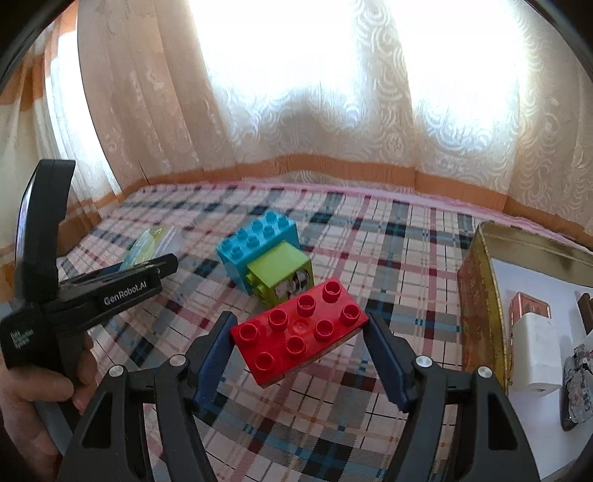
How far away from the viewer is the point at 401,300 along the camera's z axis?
6.41 inches

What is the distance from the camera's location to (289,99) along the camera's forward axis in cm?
27.5

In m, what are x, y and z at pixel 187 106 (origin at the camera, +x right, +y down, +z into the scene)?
(-0.182, -0.244, 0.280)

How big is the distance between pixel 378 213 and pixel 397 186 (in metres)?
0.07

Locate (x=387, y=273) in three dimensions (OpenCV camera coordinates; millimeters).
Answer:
(75, 15, 185)

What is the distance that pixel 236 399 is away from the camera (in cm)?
12.1

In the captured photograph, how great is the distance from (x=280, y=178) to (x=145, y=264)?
25.9 centimetres

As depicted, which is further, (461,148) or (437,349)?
(461,148)

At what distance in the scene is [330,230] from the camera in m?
0.24

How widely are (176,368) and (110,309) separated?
0.214 feet

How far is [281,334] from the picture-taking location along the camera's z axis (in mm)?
100

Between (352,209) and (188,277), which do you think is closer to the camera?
(188,277)

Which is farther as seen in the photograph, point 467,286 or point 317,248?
point 317,248

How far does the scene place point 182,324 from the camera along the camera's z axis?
0.556ft

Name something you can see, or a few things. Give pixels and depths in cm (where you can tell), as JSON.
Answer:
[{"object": "white block", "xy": [534, 352]}, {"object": "golden tin", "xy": [478, 297], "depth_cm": 11.5}, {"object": "red studded brick", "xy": [300, 326], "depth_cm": 10.3}]

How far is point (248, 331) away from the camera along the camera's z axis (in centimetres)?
10.0

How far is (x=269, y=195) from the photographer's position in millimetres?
312

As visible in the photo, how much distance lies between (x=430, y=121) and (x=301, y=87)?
7.06 inches
